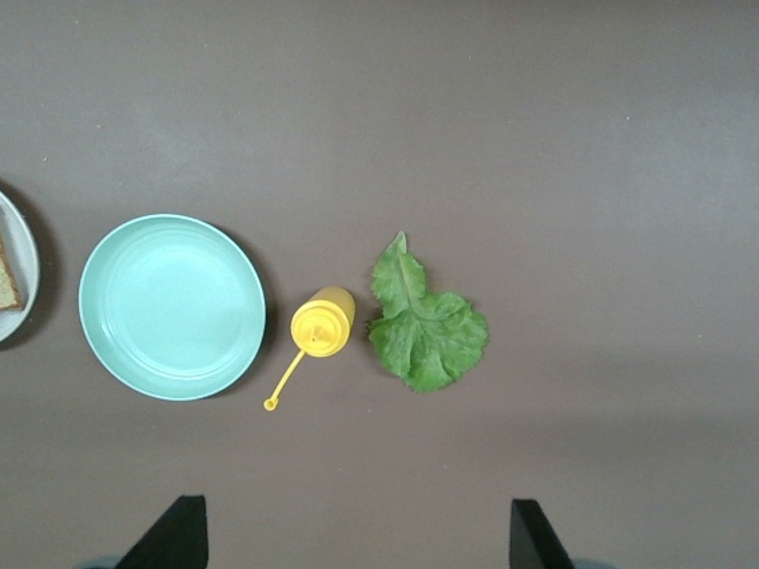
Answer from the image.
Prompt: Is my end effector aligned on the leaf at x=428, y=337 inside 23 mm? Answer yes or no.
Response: no

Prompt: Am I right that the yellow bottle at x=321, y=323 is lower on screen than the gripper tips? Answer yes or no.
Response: no

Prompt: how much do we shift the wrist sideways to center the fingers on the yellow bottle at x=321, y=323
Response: left 47 mm

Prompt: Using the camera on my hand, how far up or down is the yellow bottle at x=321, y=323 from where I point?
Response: up 30 mm

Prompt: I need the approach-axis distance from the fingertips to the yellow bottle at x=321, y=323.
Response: about 252 mm

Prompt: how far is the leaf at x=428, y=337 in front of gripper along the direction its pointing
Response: about 393 mm

